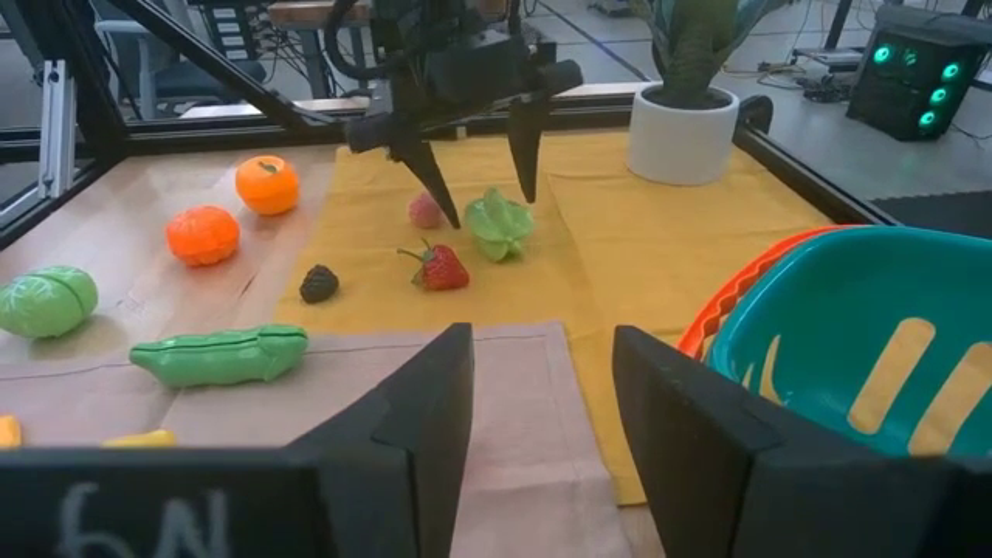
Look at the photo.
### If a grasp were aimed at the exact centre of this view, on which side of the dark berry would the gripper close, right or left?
right

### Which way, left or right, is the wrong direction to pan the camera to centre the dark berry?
right

